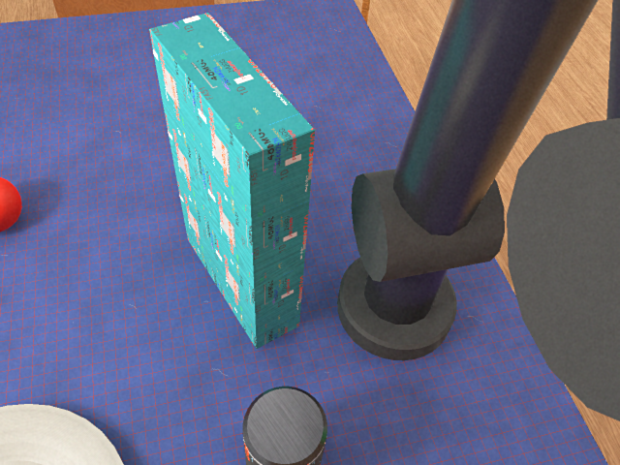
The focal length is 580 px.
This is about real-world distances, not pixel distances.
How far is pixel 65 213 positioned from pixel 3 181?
84 mm

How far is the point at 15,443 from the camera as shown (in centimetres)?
57.8

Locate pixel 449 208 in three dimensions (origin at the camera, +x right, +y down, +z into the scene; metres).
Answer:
(0.116, -0.020, 0.485)

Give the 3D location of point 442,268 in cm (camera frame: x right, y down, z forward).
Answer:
(12.7, 3.5, 55.7)

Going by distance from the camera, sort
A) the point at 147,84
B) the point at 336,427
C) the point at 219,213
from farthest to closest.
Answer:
1. the point at 147,84
2. the point at 336,427
3. the point at 219,213

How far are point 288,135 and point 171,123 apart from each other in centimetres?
19.1

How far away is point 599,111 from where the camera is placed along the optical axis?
80.40 inches

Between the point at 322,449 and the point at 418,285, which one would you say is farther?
the point at 418,285

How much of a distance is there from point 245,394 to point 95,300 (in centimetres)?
21.8

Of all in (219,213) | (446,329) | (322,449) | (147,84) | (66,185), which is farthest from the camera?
(147,84)

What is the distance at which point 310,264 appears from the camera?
742 mm

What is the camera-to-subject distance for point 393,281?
0.60 meters

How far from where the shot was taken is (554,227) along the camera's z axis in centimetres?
22.0

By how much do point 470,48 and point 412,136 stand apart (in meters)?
0.11

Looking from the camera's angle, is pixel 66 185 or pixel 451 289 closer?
pixel 451 289

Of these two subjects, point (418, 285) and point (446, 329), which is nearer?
point (418, 285)

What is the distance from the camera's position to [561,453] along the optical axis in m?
0.61

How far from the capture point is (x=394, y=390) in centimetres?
64.3

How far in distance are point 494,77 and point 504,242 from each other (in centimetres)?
136.7

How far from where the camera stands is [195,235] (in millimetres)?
705

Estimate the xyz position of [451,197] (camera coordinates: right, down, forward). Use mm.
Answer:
(115, -29, 470)

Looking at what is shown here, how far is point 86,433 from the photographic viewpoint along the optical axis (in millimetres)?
581

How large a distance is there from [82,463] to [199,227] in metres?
0.27
